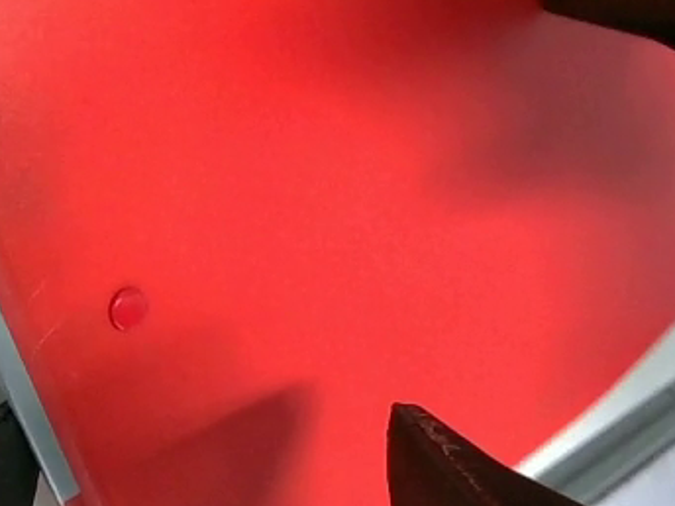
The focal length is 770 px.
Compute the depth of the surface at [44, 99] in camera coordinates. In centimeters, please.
The distance from the camera to the surface at [44, 99] is 12.3 centimeters.
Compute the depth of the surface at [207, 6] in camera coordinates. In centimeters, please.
The distance from the camera to the surface at [207, 6] is 14.2 centimeters.
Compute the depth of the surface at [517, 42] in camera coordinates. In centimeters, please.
The distance from the camera to the surface at [517, 42] is 20.7 centimeters.
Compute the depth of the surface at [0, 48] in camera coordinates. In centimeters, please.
The distance from the camera to the surface at [0, 48] is 11.6 centimeters.
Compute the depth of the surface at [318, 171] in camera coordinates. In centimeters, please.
The distance from the camera to the surface at [318, 171] is 16.8 centimeters.
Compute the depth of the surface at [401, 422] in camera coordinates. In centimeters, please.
The distance from the camera to the surface at [401, 422] is 13.5 centimeters.
